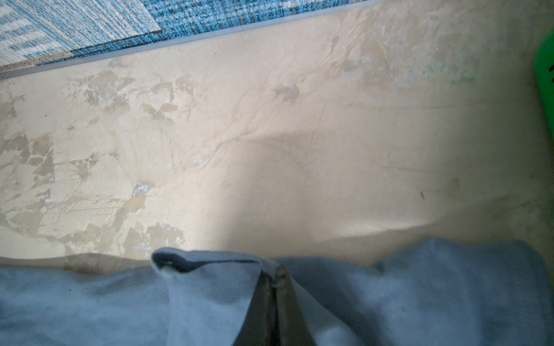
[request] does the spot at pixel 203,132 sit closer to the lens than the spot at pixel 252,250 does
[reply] nope
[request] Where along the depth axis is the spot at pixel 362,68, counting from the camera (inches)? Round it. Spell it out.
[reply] seven inches
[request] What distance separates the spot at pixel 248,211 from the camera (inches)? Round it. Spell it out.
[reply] six inches
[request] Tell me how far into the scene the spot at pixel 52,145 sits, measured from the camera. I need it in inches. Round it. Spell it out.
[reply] eight inches
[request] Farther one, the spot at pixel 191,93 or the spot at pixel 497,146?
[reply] the spot at pixel 191,93
